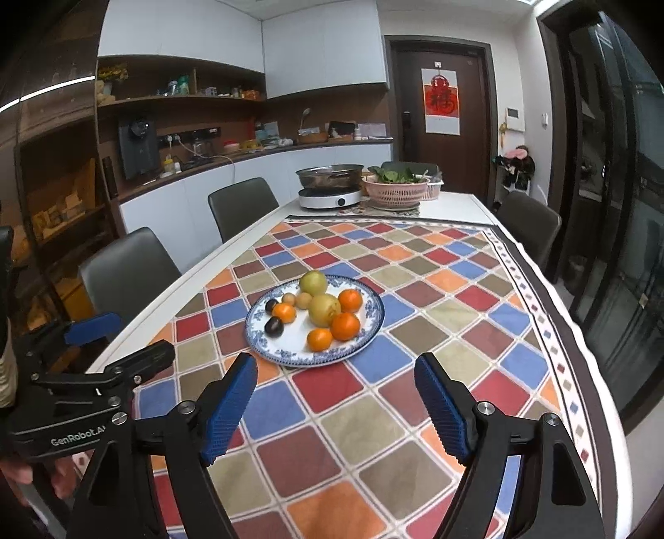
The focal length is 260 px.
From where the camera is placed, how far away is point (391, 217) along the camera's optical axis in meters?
0.817

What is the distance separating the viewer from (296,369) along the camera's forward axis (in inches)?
12.70

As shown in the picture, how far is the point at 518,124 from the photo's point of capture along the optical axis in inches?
58.67

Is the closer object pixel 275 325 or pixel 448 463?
pixel 448 463

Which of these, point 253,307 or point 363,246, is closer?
point 253,307

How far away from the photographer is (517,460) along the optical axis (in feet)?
0.557

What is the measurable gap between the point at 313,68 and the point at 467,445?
2342mm

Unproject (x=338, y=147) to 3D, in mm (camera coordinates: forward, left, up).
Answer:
(1878, -25, 1130)

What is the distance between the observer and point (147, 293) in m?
0.762

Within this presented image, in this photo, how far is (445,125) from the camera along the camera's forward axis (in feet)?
6.221

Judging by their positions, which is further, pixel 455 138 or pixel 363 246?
pixel 455 138

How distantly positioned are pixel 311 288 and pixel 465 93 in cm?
251.3

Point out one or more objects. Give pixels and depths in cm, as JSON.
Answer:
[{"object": "blue-patterned white plate", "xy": [290, 352], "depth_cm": 33.7}]

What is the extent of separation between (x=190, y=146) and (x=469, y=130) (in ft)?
7.787

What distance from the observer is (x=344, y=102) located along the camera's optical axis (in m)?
1.862

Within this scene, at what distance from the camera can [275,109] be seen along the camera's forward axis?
201.2 cm

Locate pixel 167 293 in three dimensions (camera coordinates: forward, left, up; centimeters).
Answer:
(51.9, 40.2, -1.9)

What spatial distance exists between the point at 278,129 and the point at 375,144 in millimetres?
1010
